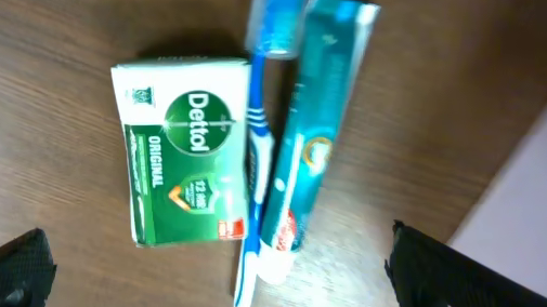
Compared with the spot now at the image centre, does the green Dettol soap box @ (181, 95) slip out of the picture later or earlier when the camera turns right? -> Earlier.
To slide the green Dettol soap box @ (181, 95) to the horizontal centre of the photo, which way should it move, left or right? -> Right.
